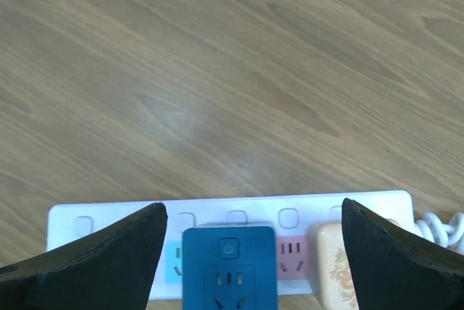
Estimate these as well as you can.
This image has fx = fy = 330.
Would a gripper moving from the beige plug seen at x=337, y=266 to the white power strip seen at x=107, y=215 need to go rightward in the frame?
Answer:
no
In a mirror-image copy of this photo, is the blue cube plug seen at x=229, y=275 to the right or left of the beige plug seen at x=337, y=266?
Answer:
right
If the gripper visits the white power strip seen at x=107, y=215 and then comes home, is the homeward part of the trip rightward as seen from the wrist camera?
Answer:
yes
